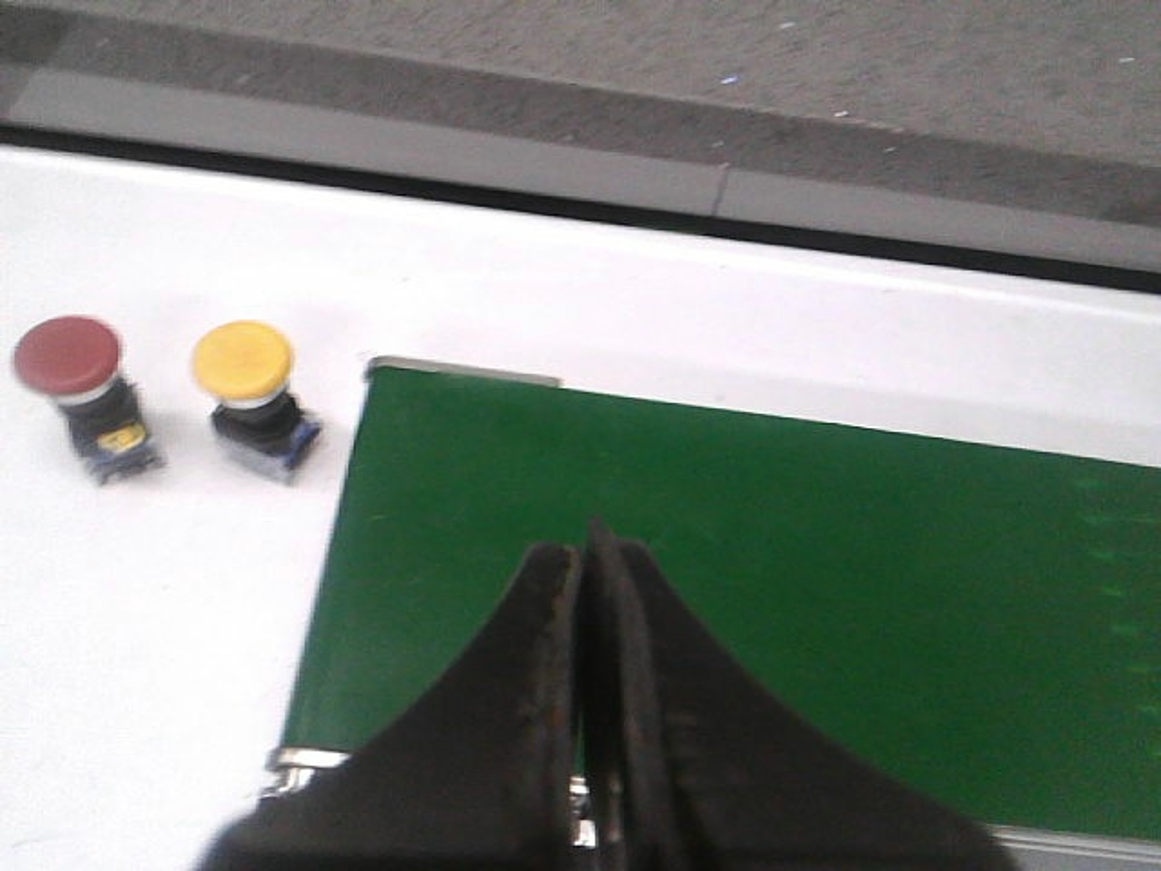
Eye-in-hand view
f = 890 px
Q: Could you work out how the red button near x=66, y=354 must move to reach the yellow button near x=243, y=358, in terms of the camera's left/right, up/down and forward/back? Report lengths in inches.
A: right 2.5 inches, down 0.0 inches, forward 0.4 inches
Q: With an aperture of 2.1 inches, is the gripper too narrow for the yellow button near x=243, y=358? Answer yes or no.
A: no
